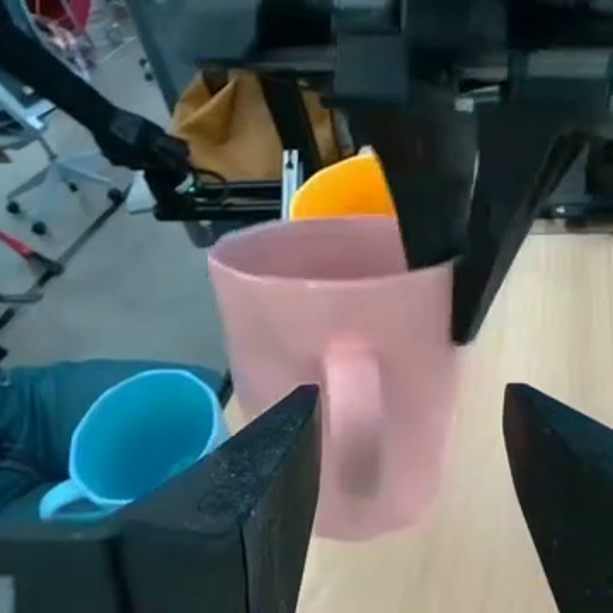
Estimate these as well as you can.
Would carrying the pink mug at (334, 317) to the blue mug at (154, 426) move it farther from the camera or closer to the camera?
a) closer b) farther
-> b) farther
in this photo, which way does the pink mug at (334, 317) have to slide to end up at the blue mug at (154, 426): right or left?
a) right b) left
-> b) left
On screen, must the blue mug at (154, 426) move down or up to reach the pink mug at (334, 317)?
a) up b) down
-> a) up
